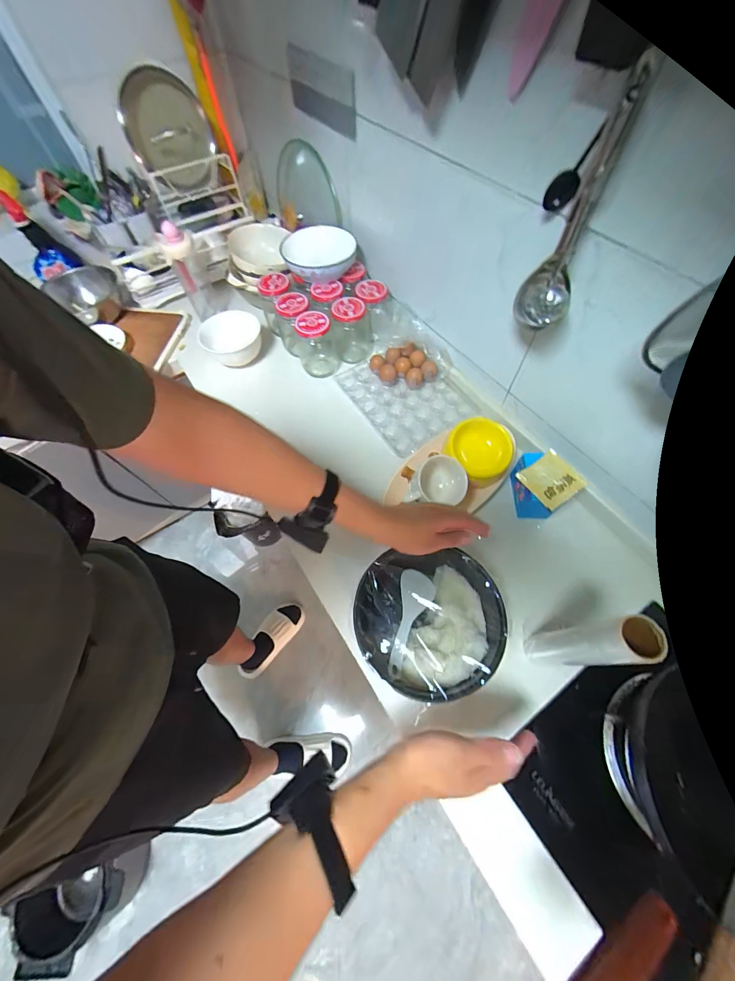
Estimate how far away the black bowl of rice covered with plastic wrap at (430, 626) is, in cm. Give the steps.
Opposite edges: (353, 626), (507, 626)
True size ~ 24.3 cm
Apparent size = 507 - 353 = 154 px
Focal length ~ 340 px
Depth = focal length * true size / apparent size = 340 * 24.3 / 154 = 53.6 cm
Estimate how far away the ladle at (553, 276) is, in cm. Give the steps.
Opposite edges: (661, 50), (527, 330)
True size ~ 40.4 cm
Apparent size = sqrt((661 - 527)**2 + (330 - 50)**2) = 310 px
Depth = focal length * true size / apparent size = 340 * 40.4 / 310 = 44.3 cm
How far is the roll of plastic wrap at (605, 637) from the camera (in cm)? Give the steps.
Opposite edges: (523, 644), (667, 640)
True size ~ 19.5 cm
Apparent size = sqrt((667 - 523)**2 + (644 - 640)**2) = 144 px
Depth = focal length * true size / apparent size = 340 * 19.5 / 144 = 46.0 cm
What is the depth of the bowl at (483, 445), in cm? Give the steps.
Opposite edges: (443, 449), (515, 449)
True size ~ 14.1 cm
Apparent size = 515 - 443 = 72 px
Depth = focal length * true size / apparent size = 340 * 14.1 / 72 = 66.6 cm
